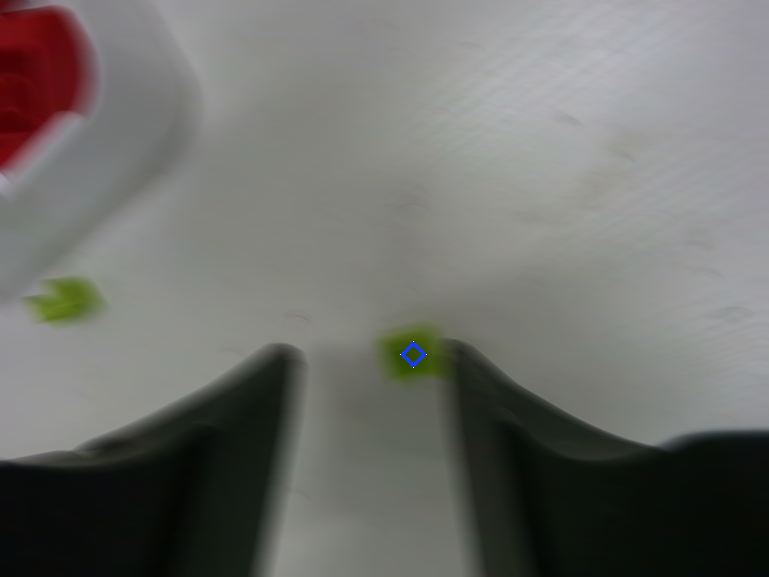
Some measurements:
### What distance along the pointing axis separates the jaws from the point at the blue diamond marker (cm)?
0.9cm

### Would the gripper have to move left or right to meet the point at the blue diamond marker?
Right

